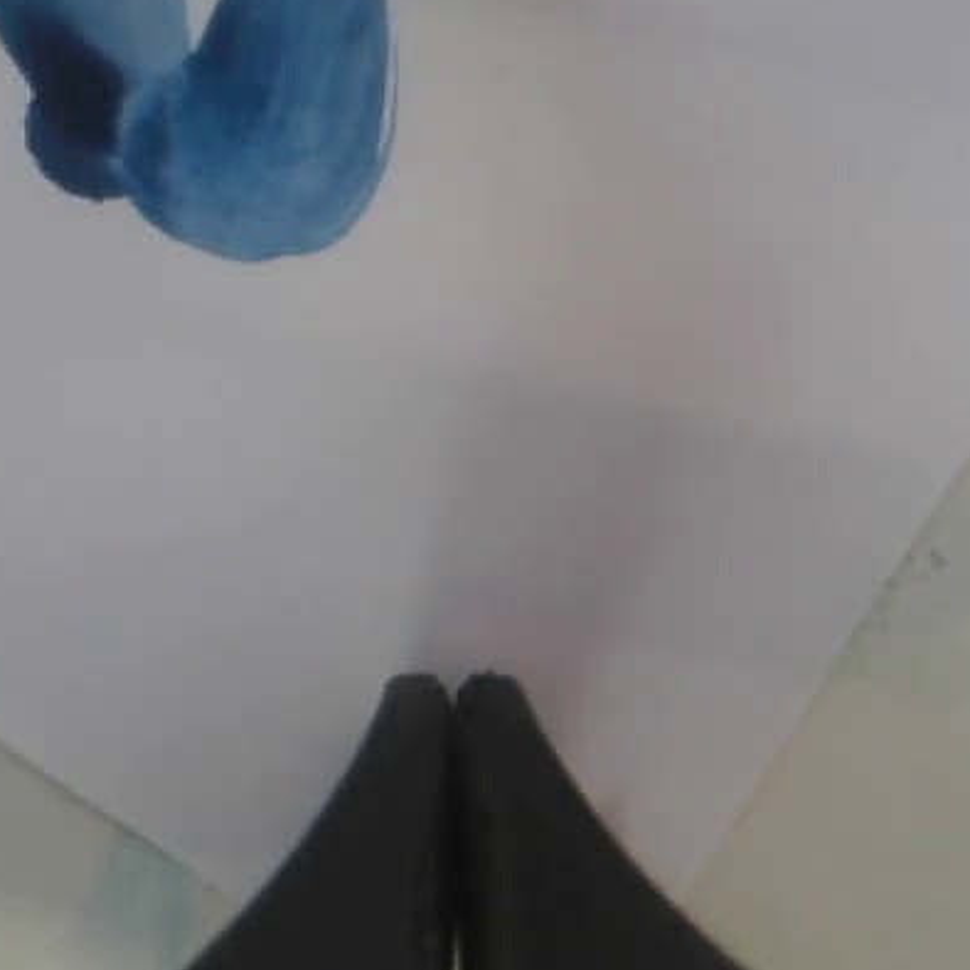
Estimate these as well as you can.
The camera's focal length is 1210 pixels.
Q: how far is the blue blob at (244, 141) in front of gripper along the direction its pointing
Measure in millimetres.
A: 38 millimetres.
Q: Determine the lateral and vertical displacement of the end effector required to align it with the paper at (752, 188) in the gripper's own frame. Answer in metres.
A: To center the paper at (752, 188) on the tool axis, the gripper moves 0.034 metres right and 0.050 metres up.
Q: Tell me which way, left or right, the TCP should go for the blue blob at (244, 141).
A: For the blue blob at (244, 141), it's left.
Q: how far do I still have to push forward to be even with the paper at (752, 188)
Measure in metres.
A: Close to 0.038 metres.
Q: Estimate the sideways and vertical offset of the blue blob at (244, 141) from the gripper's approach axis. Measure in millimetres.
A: The gripper should go 23 millimetres left and 56 millimetres up.
